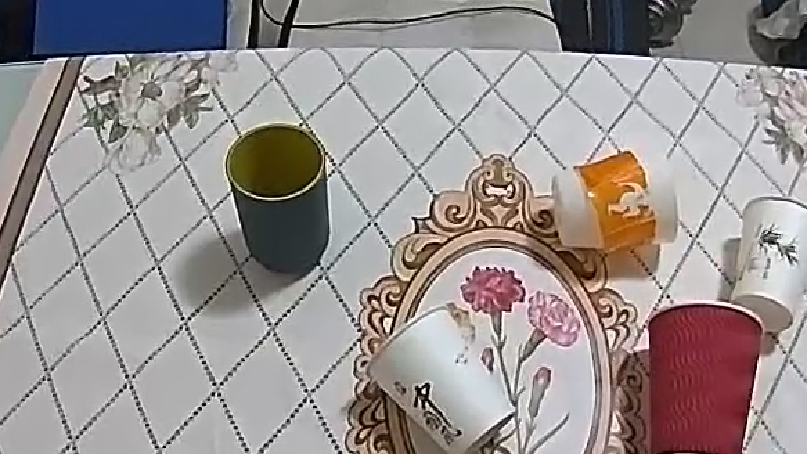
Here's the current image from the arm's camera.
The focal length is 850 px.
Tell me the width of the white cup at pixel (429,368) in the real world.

around 0.063 meters

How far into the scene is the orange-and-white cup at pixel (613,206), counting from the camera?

around 0.619 meters

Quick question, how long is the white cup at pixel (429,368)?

around 0.094 meters

